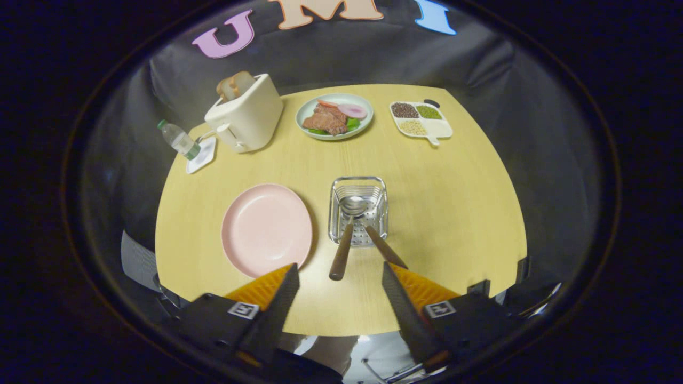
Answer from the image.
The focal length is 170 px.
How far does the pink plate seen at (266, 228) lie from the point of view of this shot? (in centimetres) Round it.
It's roughly 32 centimetres from the lens.
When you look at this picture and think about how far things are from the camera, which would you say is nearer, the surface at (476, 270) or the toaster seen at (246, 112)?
Going with the surface at (476, 270).
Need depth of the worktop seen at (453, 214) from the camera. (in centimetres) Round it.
That's 31 centimetres.
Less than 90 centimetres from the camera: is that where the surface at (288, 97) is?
yep
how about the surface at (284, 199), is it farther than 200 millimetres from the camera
yep
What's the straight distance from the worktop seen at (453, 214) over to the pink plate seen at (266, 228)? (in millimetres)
About 382 millimetres apart.
